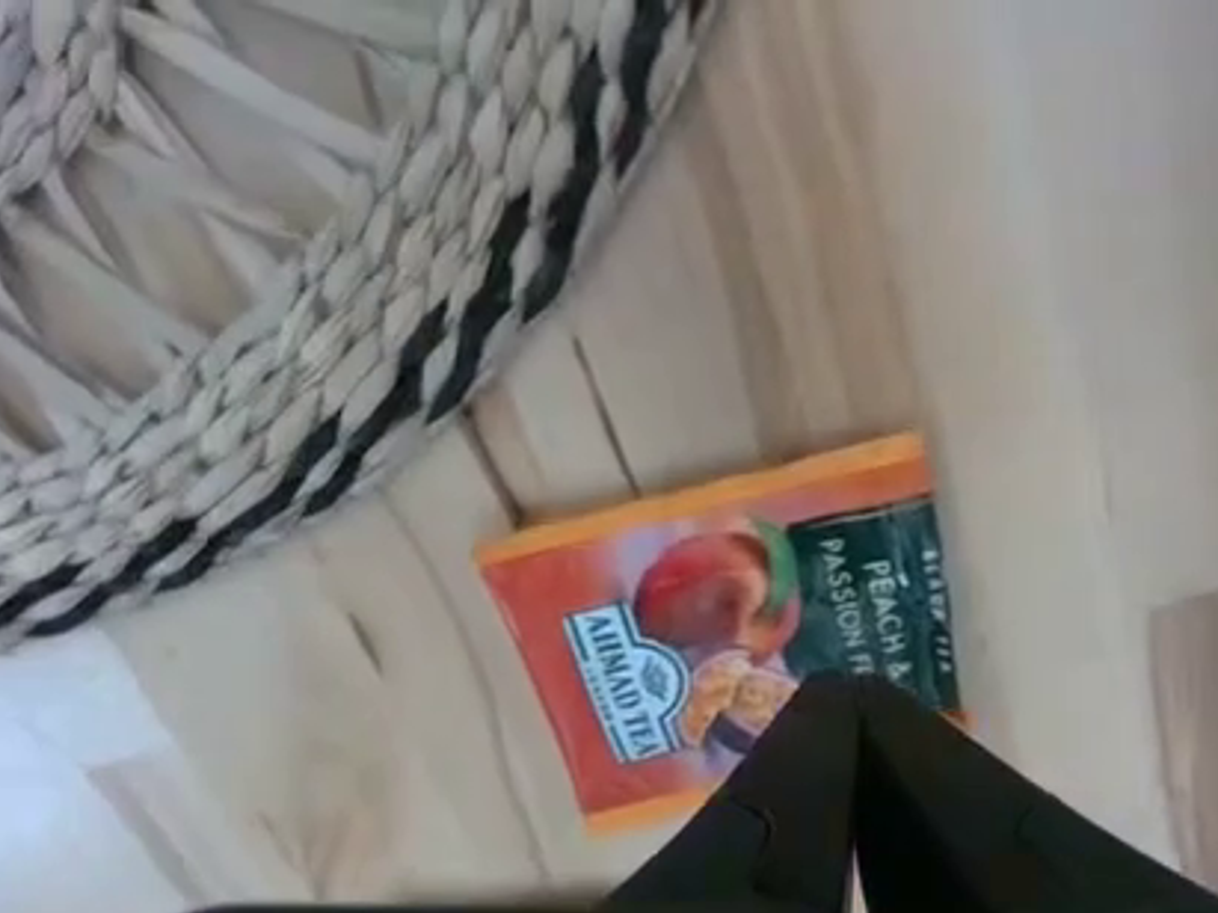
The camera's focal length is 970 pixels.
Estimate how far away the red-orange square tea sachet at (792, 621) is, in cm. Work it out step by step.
Physical span ≈ 7.2 cm
Edges: (536, 689), (943, 581)
Span in the image = √((943 − 536)² + (689 − 581)²) = 421 px
Distance from the camera = focal length × physical span / span in the image = 970 × 7.2 / 421 = 16.6 cm
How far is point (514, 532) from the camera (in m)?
0.157
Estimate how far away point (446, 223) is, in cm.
13.3
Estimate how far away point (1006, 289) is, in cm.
14.1
